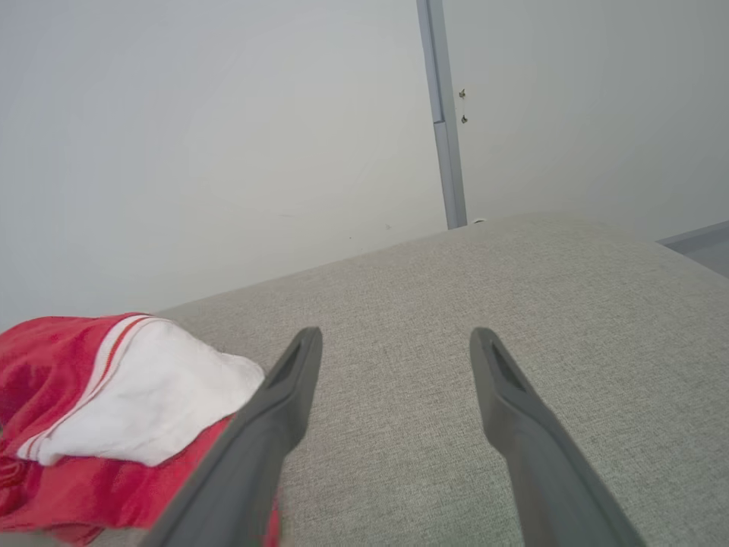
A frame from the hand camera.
How far is the shirt at (x=96, y=409) from me, looking through this camera?
20.0 centimeters.
How far off is the point at (x=585, y=327) from whoever took this picture?
24.3 centimeters.
How far away from the viewer does the point at (x=149, y=386) sit?
20.2 centimeters.
Less than 50 centimeters between the lens and the point at (x=602, y=290)? Answer yes or no.
Yes.
What's the range from the camera to the point at (x=7, y=251)?
50.5 centimeters.
